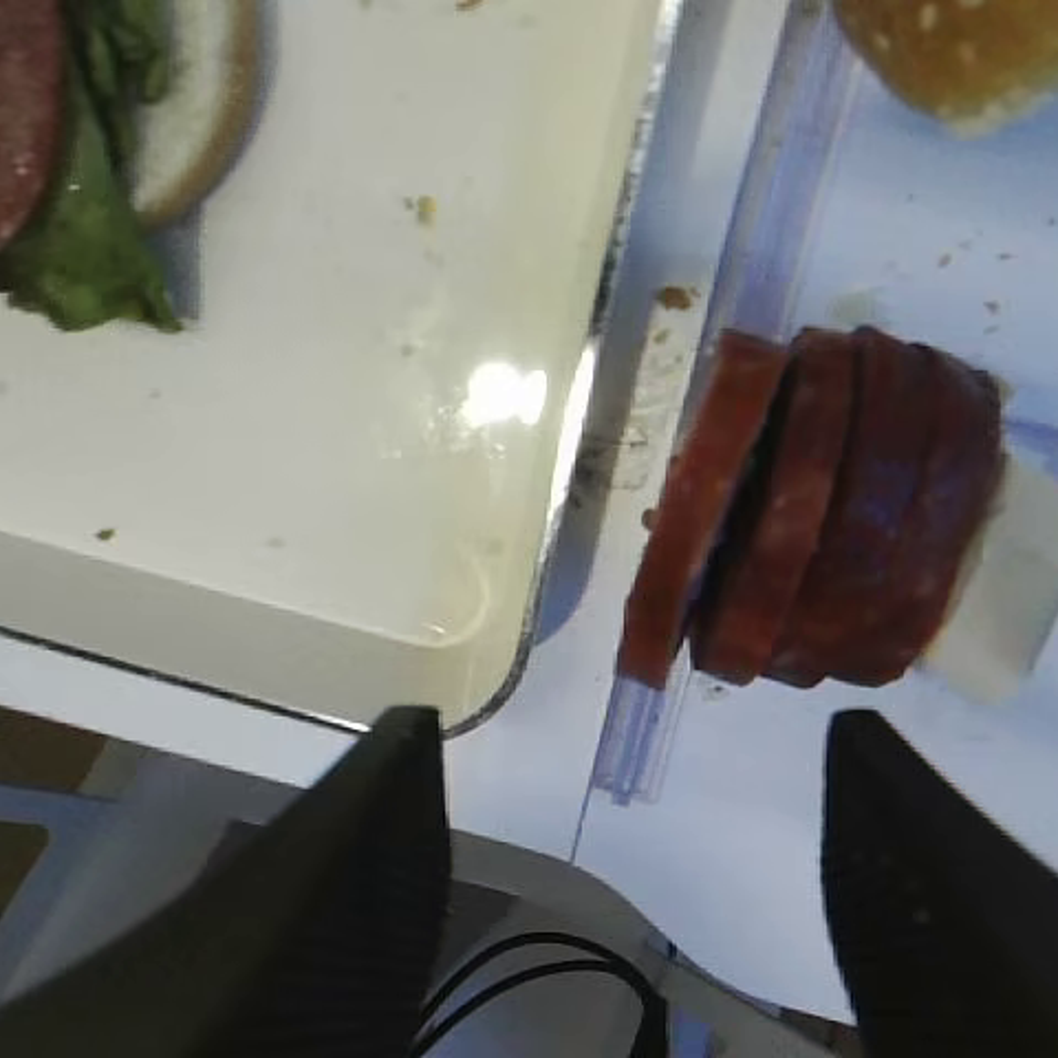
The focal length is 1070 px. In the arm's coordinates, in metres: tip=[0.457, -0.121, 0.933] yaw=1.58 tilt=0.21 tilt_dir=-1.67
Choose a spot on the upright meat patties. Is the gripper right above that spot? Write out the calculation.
Upright meat patties: at (829, 516)
Going straight down, the gripper lands at: (702, 595)
Error right in the image ≈ 0.018 m
Error up in the image ≈ 0.012 m
Image right, in the arm's axes = (cos(yaw), sin(yaw)) = (cos(1.58), sin(1.58)) = (-0.009, 1.000)
Image up, in the arm's axes = (-sin(yaw), cos(yaw)) = (-1.000, -0.009)
Move = error right * image right + error up * image up = 0.018 * (-0.009, 1.000) + 0.012 * (-1.000, -0.009) = (-0.012, 0.018) m
New position = tip + move = (0.457, -0.121) + (-0.012, 0.018) = (0.445, -0.103) m
Distance to move = sqrt((-0.012)^2 + 0.018^2) = 0.022 m
Lined up (within 0.02 m)? 0.022 >= 0.02, so no
